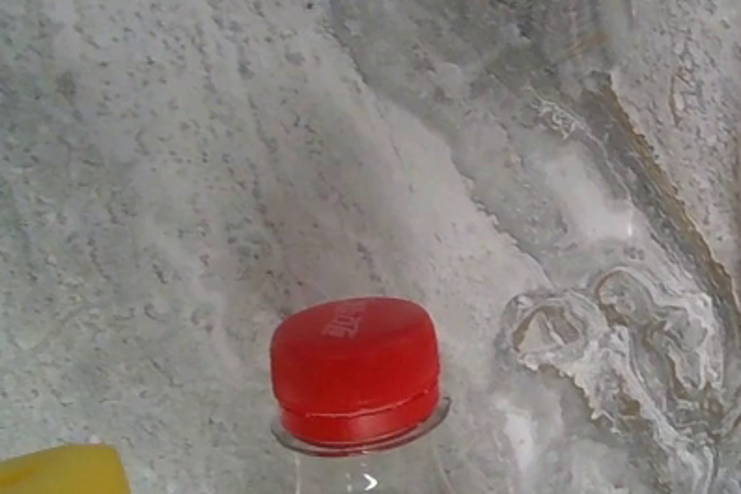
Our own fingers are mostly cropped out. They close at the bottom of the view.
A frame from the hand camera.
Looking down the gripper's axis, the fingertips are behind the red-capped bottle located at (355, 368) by three centimetres.
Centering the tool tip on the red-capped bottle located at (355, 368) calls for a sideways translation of two centimetres left.
